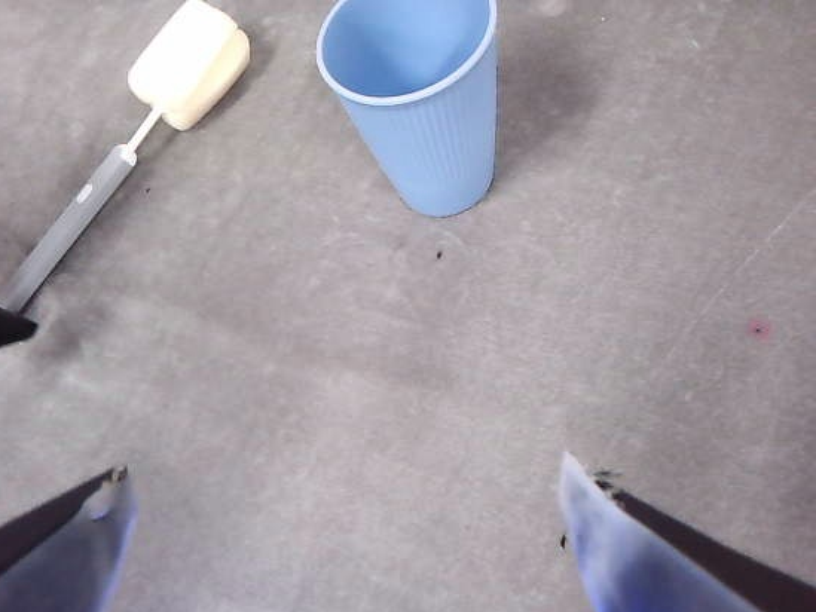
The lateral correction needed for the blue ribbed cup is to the right.
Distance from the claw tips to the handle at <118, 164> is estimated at 395 mm.
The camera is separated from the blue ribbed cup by 355 mm.
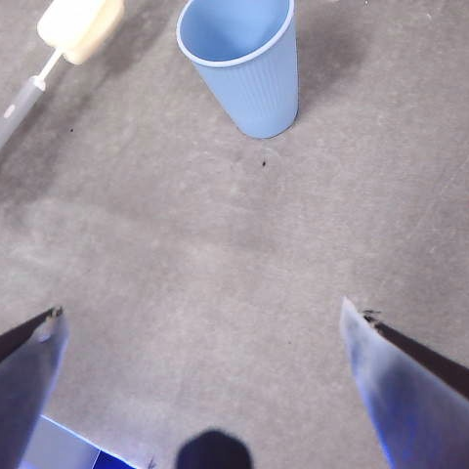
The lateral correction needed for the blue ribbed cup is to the right.
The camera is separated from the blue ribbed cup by 356 mm.
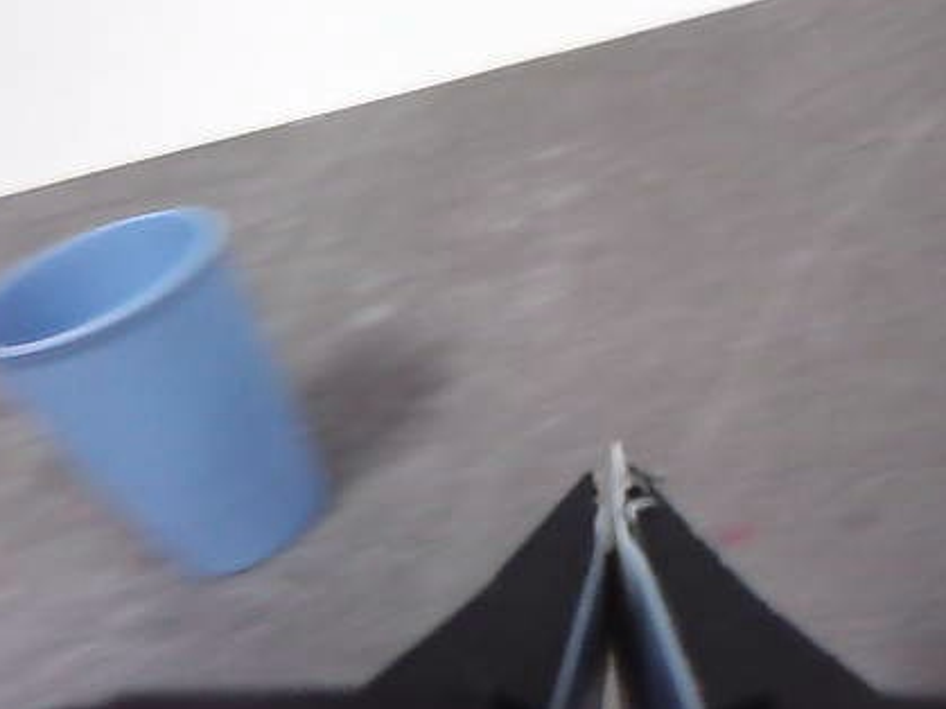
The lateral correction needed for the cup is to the left.
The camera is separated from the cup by 290 mm.
